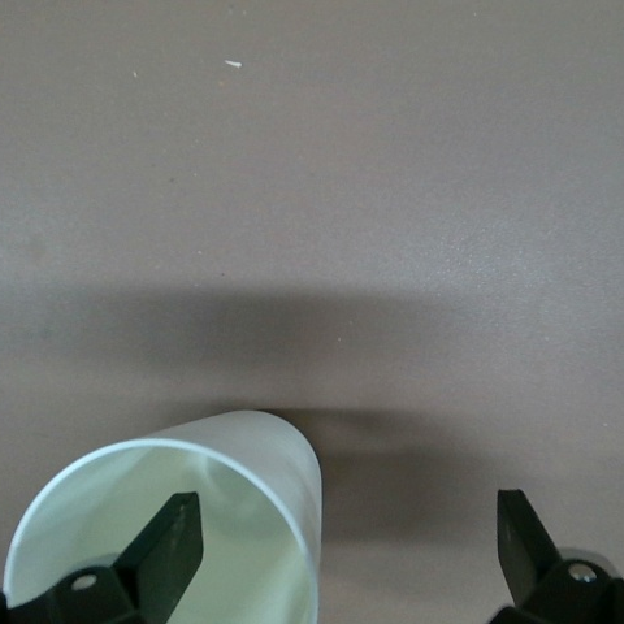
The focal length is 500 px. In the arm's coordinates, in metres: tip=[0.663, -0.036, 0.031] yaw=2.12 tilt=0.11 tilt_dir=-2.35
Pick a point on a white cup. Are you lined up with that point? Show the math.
White cup: pixel (252, 468)
Going straight down, the gripper lands at: (355, 464)
Offset right in the image ≈ -0.019 m
Offset up in the image ≈ 0.023 m
Image right, in the arm's axes = (cos(yaw), sin(yaw)) = (cos(2.12), sin(2.12)) = (-0.522, 0.853)
Image up, in the arm's axes = (-sin(yaw), cos(yaw)) = (-0.853, -0.522)
Move = offset right × image right + offset up × image up = -0.019 × (-0.522, 0.853) + 0.023 × (-0.853, -0.522) = (-0.010, -0.028) m
Target = tip + move = (0.663, -0.036) + (-0.010, -0.028) = (0.653, -0.064) m
Length of the move = √((-0.010)² + (-0.028)²) = 0.030 m
Lined up (within 0.02 m)? 0.030 ≥ 0.02, so no
